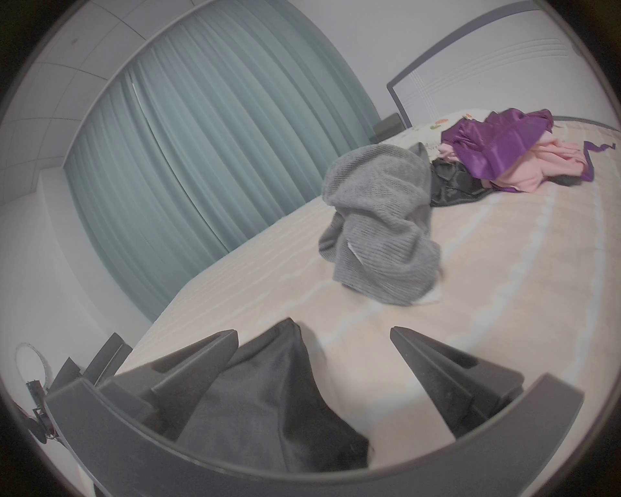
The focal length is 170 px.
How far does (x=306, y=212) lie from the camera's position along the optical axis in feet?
2.339

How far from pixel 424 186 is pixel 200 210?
150.2 centimetres

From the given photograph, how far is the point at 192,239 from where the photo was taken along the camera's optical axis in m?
1.298

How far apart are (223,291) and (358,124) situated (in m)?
1.521

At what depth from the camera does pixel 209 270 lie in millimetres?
912

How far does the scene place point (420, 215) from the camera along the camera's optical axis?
176 mm

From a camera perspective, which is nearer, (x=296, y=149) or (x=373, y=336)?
(x=373, y=336)

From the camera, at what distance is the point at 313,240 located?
0.367 m

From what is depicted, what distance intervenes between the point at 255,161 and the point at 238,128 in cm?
30.6

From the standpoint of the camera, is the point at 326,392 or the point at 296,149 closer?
the point at 326,392

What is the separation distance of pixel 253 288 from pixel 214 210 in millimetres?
1199

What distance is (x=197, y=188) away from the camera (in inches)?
45.64

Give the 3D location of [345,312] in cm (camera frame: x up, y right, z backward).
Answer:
(-6.1, 3.5, -15.5)

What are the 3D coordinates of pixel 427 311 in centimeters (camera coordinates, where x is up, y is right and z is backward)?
(-4.8, 9.1, -10.8)

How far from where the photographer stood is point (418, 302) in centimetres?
11.5

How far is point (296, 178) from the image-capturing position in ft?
4.059

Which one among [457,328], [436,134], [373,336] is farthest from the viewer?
[436,134]

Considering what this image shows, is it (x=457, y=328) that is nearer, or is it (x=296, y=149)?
(x=457, y=328)

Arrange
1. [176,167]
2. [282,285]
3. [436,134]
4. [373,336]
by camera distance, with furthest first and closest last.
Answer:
[176,167], [436,134], [282,285], [373,336]

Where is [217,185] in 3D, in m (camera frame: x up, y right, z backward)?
(0.504, -0.739, -1.177)

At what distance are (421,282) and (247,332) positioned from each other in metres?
0.216

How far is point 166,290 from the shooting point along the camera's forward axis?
144.2 cm

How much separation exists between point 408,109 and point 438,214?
110.2 cm
